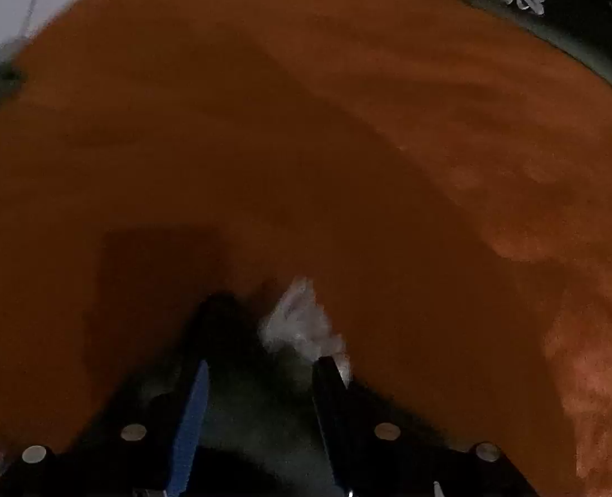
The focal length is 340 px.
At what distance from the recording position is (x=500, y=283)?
194mm

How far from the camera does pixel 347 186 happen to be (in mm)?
229

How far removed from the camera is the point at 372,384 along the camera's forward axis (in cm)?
18.0

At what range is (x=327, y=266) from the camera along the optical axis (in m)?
0.208

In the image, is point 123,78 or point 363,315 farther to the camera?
point 123,78

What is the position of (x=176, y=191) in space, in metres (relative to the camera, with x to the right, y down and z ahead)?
(-0.095, -0.044, 0.240)

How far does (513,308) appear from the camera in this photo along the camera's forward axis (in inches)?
7.40

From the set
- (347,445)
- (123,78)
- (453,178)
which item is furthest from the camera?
(123,78)

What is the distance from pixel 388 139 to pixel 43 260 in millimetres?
298

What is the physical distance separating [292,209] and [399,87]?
0.146 meters

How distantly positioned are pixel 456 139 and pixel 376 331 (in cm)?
15.7

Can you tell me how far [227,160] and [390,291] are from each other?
0.149m

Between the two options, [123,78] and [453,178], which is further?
[123,78]

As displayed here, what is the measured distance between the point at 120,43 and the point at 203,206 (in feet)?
1.027

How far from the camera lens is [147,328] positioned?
0.662 ft

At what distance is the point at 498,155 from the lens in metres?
0.228

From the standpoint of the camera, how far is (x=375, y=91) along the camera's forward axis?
26.0 cm

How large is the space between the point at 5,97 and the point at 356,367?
0.627 meters

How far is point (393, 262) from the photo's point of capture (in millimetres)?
206

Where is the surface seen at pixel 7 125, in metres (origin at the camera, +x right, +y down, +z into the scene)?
(-0.411, -0.191, 0.326)

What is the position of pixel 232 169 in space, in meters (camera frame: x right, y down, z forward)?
(-0.052, -0.058, 0.243)

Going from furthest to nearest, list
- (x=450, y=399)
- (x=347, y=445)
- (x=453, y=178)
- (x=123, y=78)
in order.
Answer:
(x=123, y=78), (x=453, y=178), (x=450, y=399), (x=347, y=445)

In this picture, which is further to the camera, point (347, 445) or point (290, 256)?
point (290, 256)
